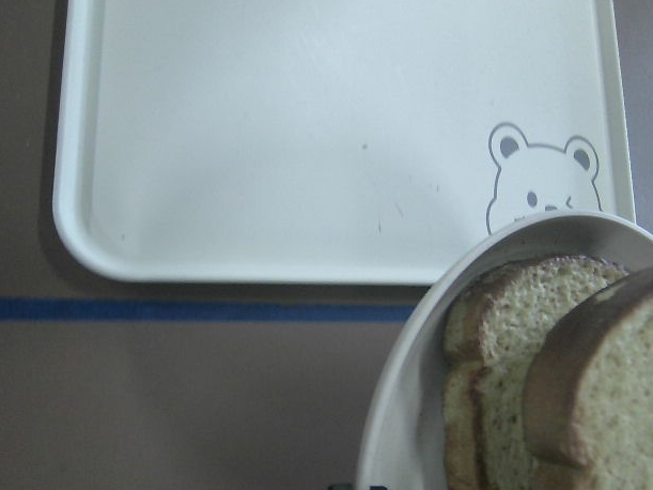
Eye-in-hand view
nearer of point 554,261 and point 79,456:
Point 554,261.
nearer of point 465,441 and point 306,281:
Point 465,441.
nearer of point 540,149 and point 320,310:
Point 320,310.
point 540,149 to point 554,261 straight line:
16 cm.
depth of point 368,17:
30 cm.
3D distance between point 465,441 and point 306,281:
12 cm.
